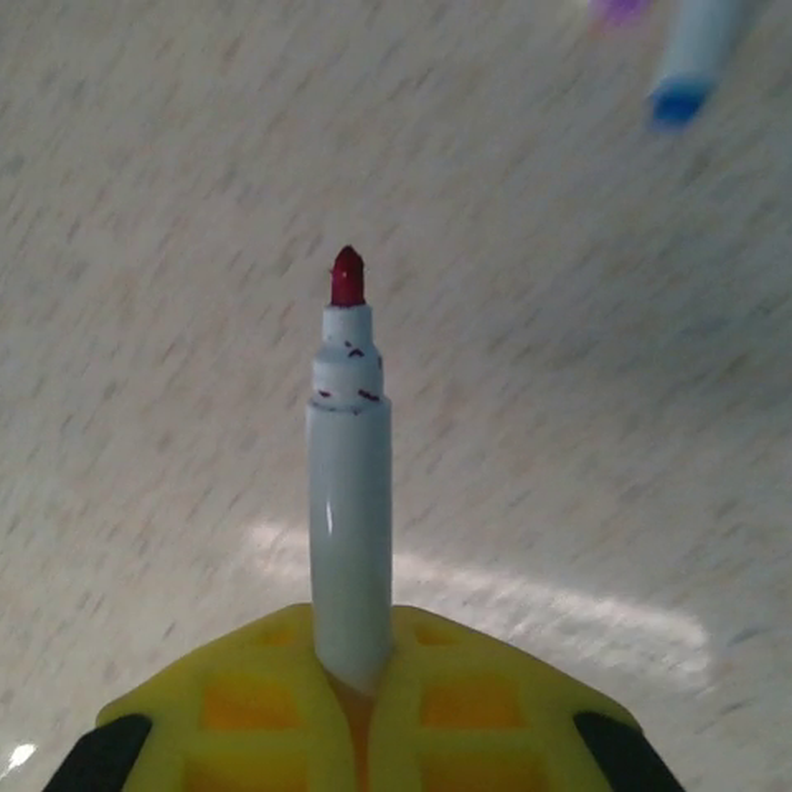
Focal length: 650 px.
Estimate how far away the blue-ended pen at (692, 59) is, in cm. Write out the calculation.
Actual span ≈ 1.1 cm
Opposite edges: (666, 50), (722, 70)
Span in pixels = √((722 − 666)² + (70 − 50)²) = 59 px
Depth = focal length × actual span ÷ span in pixels = 650 × 1.1 ÷ 59 = 12.1 cm
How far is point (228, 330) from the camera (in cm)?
17.3
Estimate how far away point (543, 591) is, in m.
0.150
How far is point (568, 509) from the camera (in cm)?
14.4
